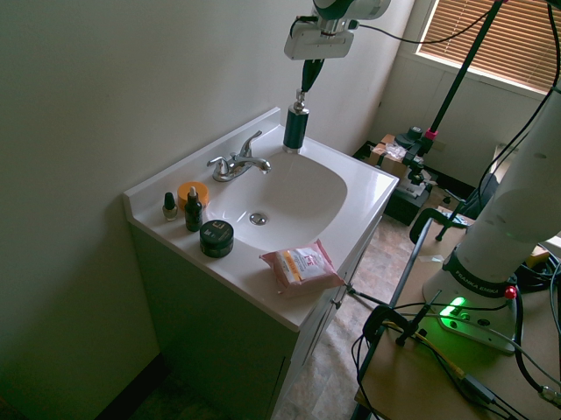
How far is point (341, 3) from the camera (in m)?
0.662
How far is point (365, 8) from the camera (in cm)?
70.8
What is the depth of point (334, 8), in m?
0.675
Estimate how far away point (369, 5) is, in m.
0.707
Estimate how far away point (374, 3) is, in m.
0.712
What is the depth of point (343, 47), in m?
0.916
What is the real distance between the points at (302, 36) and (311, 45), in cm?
4.4
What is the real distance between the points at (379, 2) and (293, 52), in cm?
21.4
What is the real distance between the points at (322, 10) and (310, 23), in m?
0.133
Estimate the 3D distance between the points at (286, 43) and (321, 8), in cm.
16.2
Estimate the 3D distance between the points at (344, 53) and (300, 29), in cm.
18.4
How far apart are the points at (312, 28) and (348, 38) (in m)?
0.133
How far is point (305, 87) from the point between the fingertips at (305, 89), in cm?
1.7
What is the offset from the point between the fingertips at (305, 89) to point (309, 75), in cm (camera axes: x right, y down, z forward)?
0.9, -2.2, -4.4
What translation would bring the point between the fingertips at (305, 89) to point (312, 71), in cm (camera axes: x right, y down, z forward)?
1.5, -3.2, -5.0
